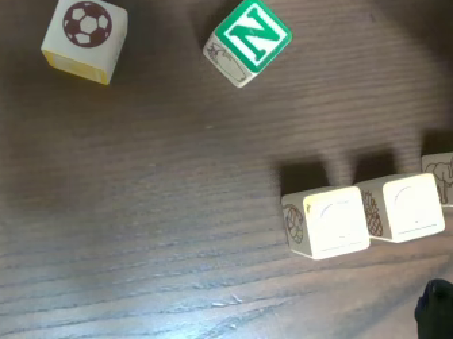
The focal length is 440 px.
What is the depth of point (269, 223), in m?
0.23
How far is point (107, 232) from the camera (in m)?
0.22
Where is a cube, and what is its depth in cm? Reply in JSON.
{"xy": [85, 35], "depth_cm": 19.3}
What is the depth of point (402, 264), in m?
0.24
